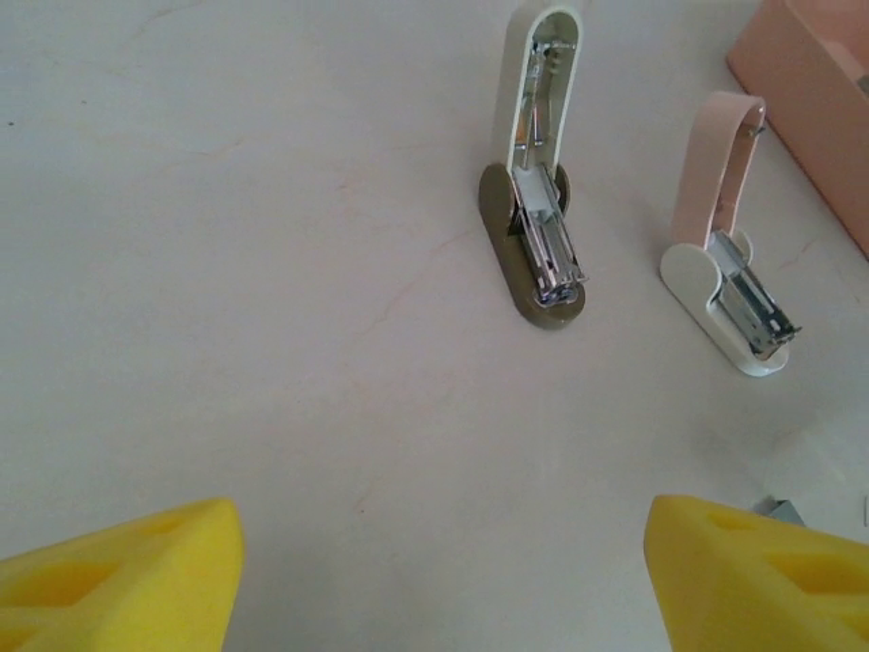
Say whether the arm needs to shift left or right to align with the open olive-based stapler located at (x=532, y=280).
Right

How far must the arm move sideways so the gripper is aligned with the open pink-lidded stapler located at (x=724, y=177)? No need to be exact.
10 cm right

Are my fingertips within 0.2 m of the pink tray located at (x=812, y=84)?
No

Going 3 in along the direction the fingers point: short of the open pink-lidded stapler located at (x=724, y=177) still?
Yes

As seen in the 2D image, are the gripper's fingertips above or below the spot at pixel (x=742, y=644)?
Above

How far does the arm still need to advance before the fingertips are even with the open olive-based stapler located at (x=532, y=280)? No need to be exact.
12 cm

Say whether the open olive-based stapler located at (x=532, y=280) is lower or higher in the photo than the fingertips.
Higher

